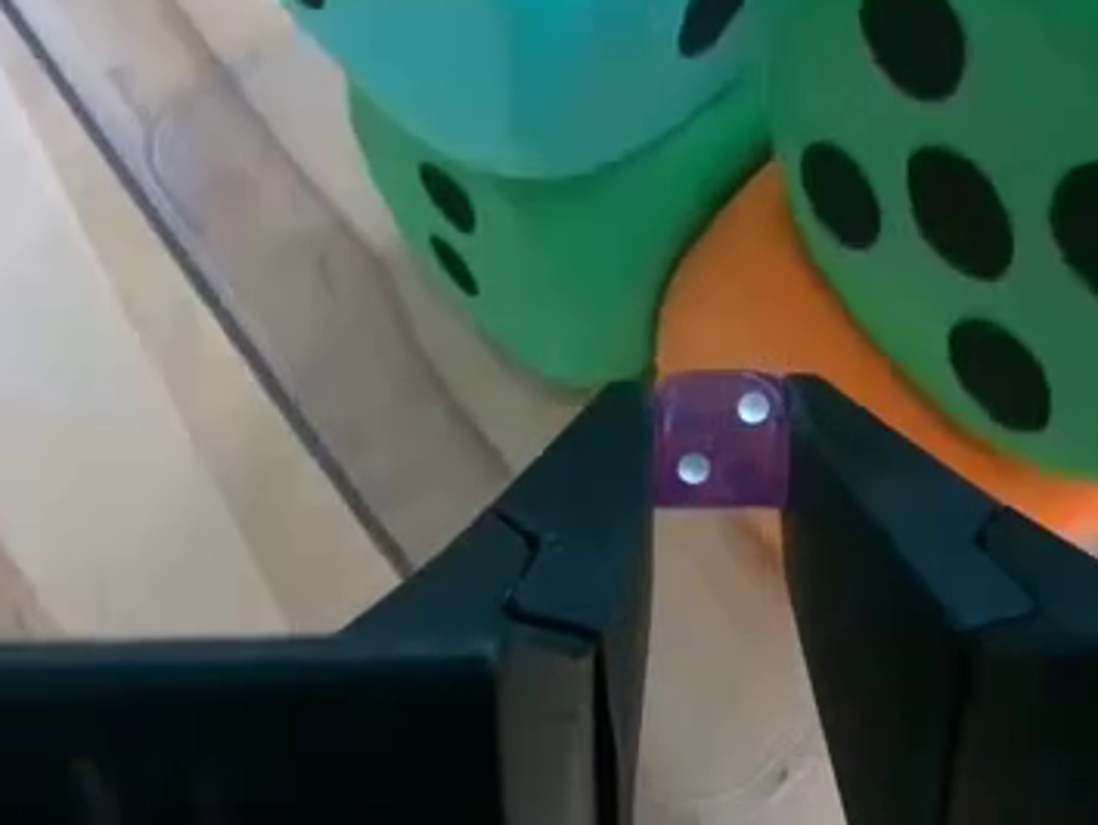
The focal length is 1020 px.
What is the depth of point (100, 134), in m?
0.268
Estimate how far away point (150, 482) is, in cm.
22.3
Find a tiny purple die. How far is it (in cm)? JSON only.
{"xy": [721, 445], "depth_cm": 10.0}
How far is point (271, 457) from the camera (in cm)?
22.8
